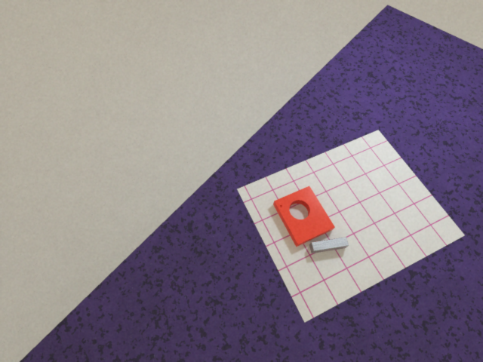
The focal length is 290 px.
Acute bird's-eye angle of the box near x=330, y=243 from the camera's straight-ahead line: 80°
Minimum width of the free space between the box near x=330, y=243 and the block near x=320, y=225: 0.8 centimetres
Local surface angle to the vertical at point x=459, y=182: 90°
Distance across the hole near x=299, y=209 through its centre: 4.8 centimetres
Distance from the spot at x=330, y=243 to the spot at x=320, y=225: 4.4 centimetres
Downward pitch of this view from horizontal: 64°
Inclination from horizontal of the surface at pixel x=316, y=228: 0°
